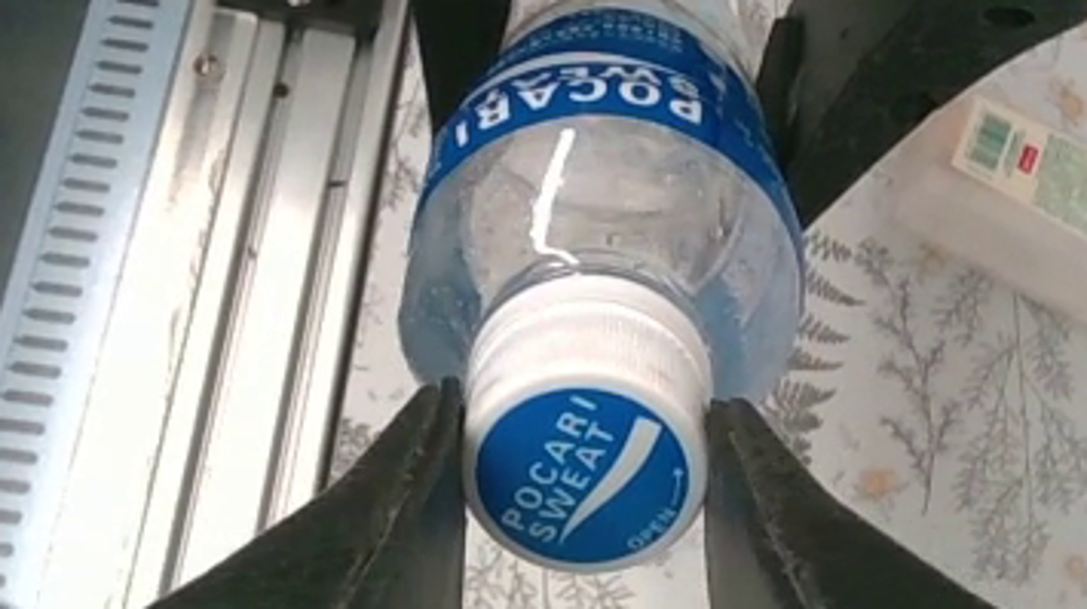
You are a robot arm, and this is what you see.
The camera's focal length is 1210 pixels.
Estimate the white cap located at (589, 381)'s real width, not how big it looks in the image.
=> 3 cm
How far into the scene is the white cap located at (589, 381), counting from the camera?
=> 13 cm
